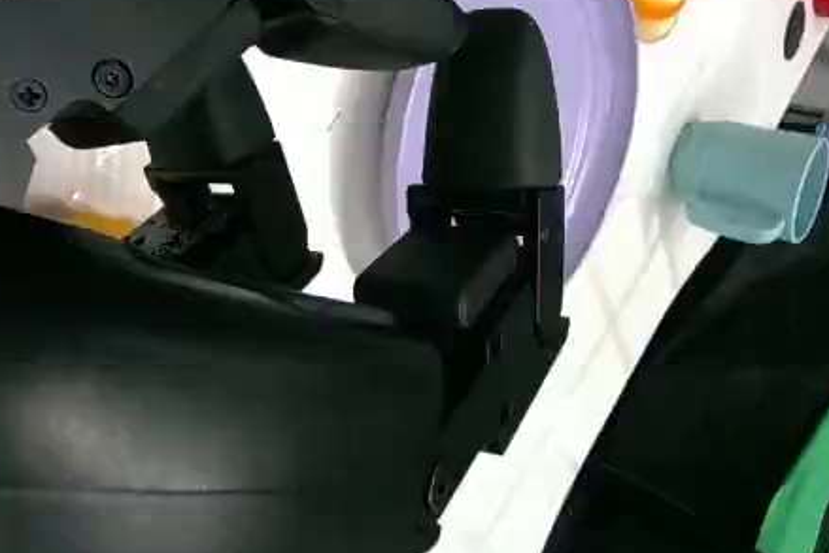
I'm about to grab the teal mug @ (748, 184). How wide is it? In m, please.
Approx. 0.109 metres

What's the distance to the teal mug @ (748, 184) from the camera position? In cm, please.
Approx. 51.1 centimetres

